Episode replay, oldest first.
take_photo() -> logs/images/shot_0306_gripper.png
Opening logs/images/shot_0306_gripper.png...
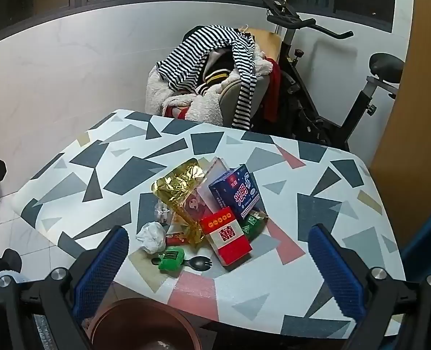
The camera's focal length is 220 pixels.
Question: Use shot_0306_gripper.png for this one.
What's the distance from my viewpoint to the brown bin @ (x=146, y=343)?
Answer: I'd estimate 0.510 m.

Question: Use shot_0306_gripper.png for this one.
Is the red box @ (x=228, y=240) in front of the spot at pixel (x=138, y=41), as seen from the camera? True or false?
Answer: true

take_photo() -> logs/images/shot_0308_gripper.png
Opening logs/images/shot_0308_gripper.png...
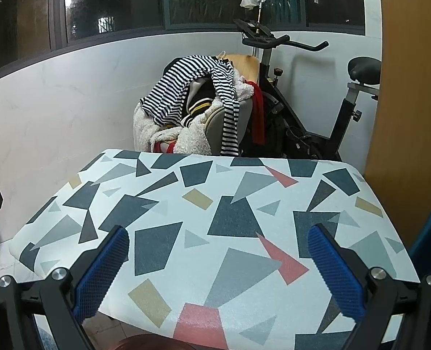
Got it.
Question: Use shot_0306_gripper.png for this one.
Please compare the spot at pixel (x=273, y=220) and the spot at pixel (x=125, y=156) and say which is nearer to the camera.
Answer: That's the spot at pixel (x=273, y=220).

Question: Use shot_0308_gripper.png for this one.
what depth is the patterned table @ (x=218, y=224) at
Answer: Its depth is about 0.489 m.

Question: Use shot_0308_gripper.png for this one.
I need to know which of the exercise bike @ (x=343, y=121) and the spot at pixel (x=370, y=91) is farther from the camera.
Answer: The exercise bike @ (x=343, y=121), I'd say.

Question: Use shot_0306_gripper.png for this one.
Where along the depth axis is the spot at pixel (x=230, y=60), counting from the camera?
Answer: 0.922 m.

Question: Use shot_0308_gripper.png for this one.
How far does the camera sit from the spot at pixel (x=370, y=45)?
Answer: About 0.824 m.

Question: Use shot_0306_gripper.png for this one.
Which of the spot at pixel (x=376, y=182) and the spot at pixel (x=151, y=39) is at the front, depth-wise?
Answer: The spot at pixel (x=376, y=182) is in front.

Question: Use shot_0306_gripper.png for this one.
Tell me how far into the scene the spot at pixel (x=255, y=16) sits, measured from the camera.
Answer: Approximately 1.284 m.

